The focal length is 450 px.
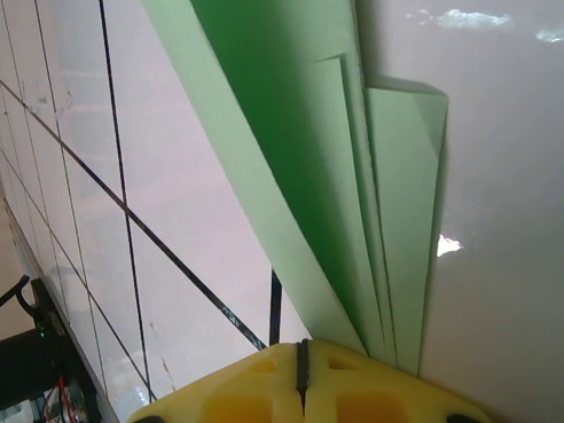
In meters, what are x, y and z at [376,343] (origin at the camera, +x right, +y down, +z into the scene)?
(0.017, 0.024, 0.081)

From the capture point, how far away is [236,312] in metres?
0.12

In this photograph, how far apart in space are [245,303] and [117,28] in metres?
0.10

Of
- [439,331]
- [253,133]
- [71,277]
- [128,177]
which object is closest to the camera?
[439,331]

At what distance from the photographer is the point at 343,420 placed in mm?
71

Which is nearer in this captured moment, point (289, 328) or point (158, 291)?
point (289, 328)

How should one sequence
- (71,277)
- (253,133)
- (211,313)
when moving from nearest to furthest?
(253,133) → (211,313) → (71,277)

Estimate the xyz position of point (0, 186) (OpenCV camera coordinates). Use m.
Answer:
(-0.398, -0.036, 0.646)

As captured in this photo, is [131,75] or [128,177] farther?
[128,177]

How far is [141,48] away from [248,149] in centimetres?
6.2

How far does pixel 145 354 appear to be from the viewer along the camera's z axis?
22.0 centimetres

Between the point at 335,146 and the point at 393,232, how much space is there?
0.67 inches

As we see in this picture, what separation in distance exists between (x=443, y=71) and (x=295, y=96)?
0.094ft

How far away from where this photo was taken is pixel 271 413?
68mm

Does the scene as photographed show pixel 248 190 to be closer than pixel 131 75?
Yes

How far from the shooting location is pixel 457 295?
0.211ft

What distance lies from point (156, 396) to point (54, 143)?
15.6 cm

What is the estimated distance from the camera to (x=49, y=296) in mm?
490

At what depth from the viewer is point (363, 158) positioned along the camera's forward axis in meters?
0.07

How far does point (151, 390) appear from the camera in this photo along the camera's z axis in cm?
22.7

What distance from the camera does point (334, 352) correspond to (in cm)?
8.4

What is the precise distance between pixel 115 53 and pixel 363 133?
0.373 ft

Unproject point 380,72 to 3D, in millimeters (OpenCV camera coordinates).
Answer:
(14, -20, 65)
